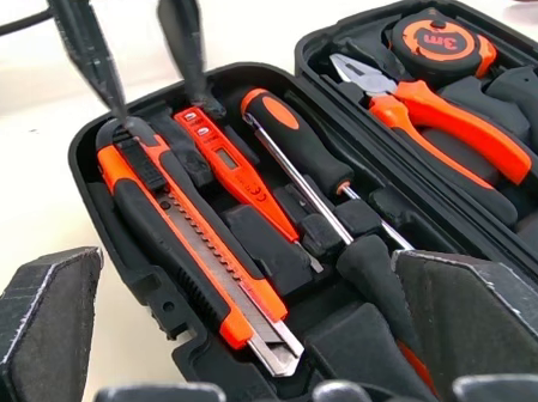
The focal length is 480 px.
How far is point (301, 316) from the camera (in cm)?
21.2
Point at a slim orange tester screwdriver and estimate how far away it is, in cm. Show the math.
Position in the image: (224, 166)
Opposite edges: (228, 189), (254, 168)
Span in the image = √((254 − 228)² + (189 − 168)²) = 33 px
True span ≈ 1.8 cm
Distance = focal length × true span / span in the image = 480 × 1.8 / 33 = 26.2 cm
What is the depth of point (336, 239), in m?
0.221
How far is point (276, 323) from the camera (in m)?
0.196
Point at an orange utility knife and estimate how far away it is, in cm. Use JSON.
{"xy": [188, 251], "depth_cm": 21.2}
